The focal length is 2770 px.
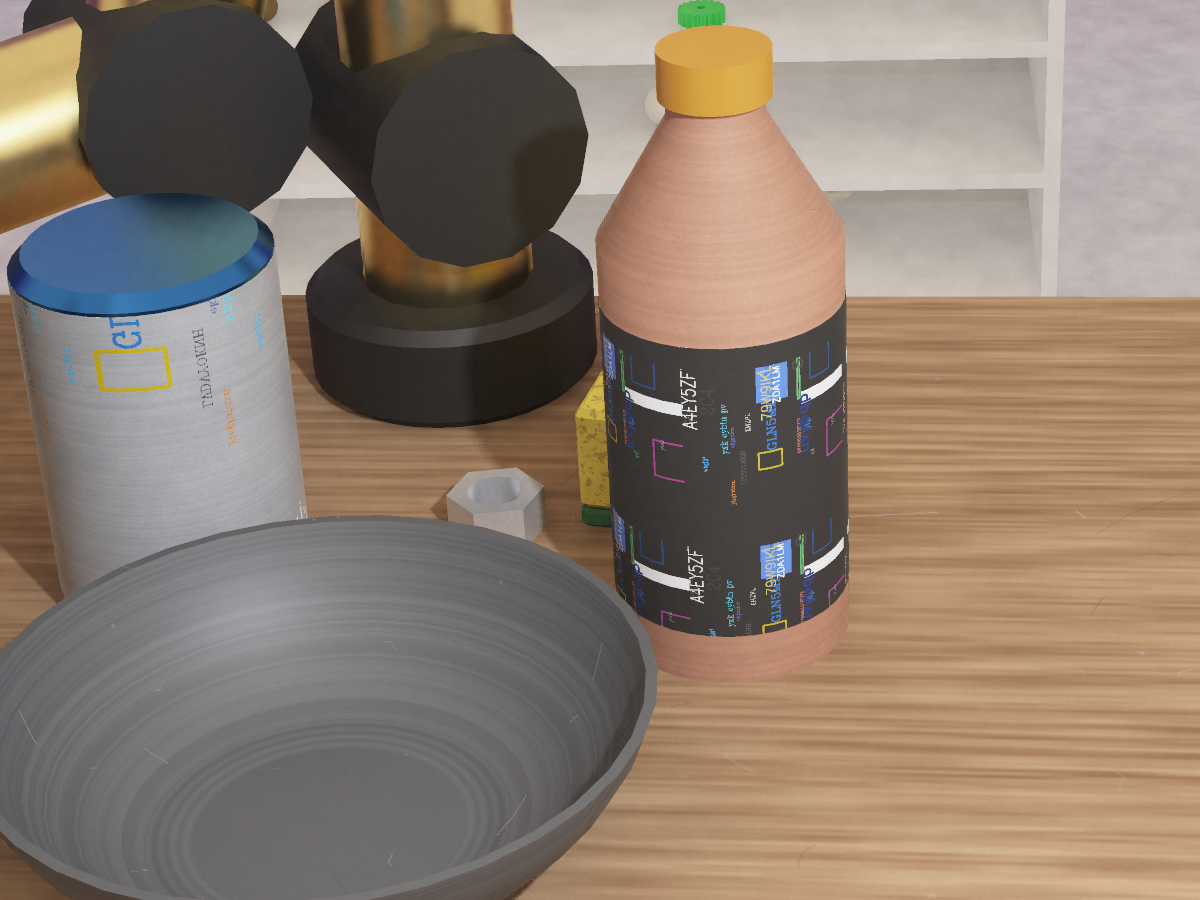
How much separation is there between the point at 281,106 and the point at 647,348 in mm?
196

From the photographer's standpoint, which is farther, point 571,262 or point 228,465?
point 571,262

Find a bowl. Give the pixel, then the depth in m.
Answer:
(321, 716), 0.745 m

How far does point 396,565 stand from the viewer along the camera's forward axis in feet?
2.481

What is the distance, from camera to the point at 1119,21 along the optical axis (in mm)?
3781

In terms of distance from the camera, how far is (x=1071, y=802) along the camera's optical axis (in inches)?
27.73

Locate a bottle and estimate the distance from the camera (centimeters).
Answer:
(726, 376), 71.3 centimeters

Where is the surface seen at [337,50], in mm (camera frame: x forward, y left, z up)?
(879, 83, 127)

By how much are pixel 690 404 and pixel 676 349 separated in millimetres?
16

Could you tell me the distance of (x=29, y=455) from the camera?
894 mm

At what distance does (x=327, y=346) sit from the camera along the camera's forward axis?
0.899m

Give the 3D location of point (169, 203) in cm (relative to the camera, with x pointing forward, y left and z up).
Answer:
(79.0, 12.3, 7.0)

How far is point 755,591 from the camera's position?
746mm

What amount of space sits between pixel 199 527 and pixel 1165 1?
3257 mm

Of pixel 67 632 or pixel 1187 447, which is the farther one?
pixel 1187 447

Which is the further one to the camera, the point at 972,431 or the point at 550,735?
the point at 972,431

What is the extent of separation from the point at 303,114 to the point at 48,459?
150 mm

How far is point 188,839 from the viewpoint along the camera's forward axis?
703 mm

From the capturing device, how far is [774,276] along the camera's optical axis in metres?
0.703
